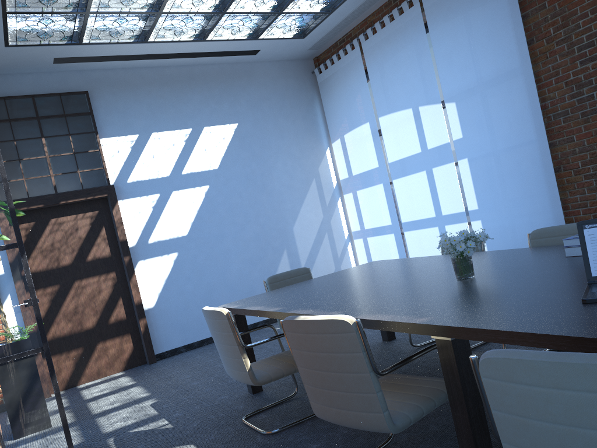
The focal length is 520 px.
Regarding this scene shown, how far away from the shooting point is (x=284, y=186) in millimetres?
8125

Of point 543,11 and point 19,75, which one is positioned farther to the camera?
point 19,75

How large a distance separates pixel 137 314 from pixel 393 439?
4.67 metres

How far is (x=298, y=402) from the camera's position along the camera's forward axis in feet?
13.2

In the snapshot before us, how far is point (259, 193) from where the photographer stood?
7.91 meters

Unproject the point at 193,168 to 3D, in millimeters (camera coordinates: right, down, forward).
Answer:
(-1511, -1093, 7458)

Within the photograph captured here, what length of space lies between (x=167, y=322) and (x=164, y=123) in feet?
9.13

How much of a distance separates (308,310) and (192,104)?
16.9 feet

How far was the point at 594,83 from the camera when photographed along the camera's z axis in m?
4.78

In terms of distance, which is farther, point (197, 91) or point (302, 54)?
point (302, 54)

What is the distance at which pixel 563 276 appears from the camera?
2.54 metres

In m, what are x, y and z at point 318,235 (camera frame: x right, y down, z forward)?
(0.33, -0.14, 8.35)

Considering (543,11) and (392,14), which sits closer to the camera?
(543,11)

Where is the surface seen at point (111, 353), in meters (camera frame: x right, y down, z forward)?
(-2.46, 1.43, 6.79)

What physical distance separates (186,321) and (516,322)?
5880 mm

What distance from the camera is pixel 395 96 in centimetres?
697

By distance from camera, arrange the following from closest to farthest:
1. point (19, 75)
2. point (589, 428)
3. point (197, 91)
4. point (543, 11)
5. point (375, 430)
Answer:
1. point (589, 428)
2. point (375, 430)
3. point (543, 11)
4. point (19, 75)
5. point (197, 91)

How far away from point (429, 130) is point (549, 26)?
1847mm

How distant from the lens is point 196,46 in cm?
694

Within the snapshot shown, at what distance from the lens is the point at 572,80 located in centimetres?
495

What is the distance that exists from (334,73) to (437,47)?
2165mm

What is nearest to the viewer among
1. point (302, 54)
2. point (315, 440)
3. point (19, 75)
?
point (315, 440)

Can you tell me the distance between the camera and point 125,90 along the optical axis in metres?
7.09
